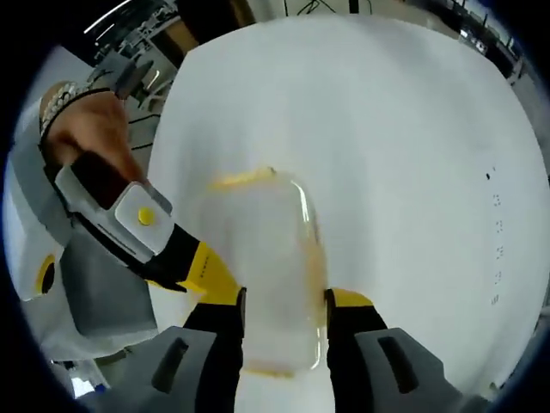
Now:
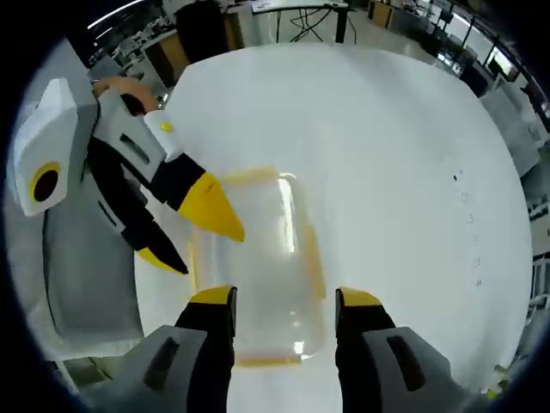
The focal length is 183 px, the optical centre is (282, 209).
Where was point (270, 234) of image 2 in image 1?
[274, 239]
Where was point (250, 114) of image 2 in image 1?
[253, 101]
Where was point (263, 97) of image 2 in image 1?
[268, 80]
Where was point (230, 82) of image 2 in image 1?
[233, 66]
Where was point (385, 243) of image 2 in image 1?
[400, 253]
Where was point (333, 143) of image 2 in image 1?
[347, 132]
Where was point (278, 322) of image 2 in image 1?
[280, 326]
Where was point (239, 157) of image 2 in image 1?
[241, 152]
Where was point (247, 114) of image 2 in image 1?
[250, 102]
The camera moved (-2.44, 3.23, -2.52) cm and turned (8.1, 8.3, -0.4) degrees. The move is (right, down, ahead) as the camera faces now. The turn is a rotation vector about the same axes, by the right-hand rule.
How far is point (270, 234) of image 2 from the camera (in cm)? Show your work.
Same point in image 1: (274, 239)
Lens distortion: small
Without the rotation = (274, 239) rotated by (-8.1, -8.3, 0.4) degrees = (246, 267)
Disparity in y = 267 - 234 = 33 px
Pixels from centre = 267 - 209 = 58 px
Depth = (focal length × move down - pixels from centre × move ahead) / disparity = (183 × 3.23 - 58 × (-2.52)) / 33 = (591.09 - (-146.16)) / 33 = 737.25 / 33 = 22.3 cm
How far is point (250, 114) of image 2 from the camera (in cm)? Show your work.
Same point in image 1: (253, 101)
Lens distortion: too large to triangulate
Depth by eye ≈ 28.4 cm
